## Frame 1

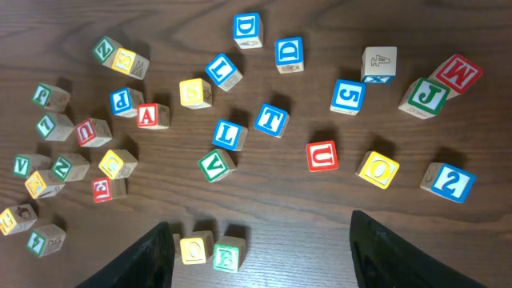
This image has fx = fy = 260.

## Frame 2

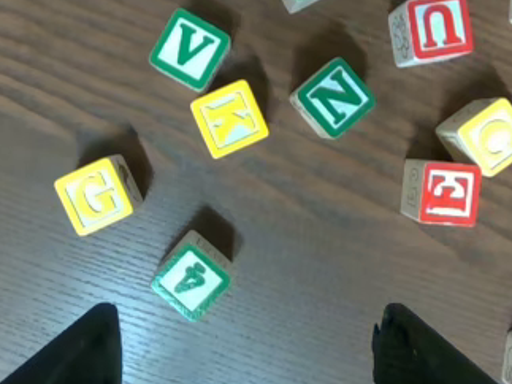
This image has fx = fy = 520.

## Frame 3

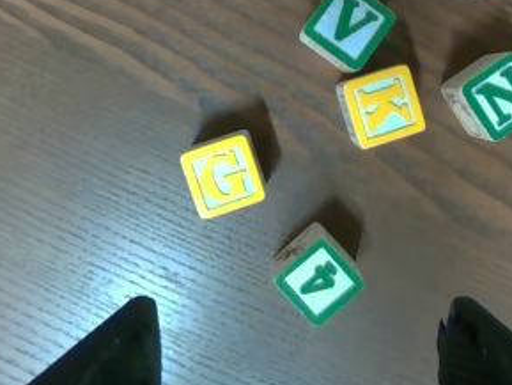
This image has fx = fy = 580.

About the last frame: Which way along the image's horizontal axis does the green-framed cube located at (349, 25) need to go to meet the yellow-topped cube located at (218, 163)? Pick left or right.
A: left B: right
A
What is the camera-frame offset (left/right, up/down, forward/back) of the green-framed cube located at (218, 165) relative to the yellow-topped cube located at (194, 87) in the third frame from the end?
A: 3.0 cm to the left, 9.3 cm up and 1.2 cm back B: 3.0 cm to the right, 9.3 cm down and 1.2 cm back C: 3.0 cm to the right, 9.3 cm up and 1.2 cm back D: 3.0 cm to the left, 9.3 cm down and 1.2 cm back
B
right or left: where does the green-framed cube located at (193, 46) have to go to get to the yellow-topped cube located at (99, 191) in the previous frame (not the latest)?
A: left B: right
A
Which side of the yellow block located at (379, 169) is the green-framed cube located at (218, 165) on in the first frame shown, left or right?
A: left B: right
A
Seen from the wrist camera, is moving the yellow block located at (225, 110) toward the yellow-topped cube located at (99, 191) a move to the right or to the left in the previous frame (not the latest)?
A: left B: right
A
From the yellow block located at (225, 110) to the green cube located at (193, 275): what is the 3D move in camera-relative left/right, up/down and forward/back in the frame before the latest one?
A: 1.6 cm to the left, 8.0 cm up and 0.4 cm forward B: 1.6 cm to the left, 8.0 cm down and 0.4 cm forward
B
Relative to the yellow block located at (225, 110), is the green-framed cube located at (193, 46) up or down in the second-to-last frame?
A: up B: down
A
